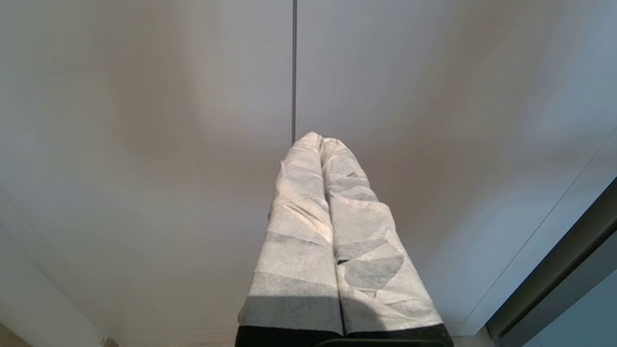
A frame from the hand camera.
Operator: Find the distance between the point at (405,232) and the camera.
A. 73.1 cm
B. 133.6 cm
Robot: A
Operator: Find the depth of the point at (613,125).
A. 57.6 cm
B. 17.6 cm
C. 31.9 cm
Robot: A
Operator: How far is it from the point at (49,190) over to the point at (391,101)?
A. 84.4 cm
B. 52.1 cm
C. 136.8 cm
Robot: B
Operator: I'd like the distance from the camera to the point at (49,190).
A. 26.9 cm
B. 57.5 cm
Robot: B
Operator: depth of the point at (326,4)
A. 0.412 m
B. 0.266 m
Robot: A
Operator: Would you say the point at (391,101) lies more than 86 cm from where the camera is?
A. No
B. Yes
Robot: A
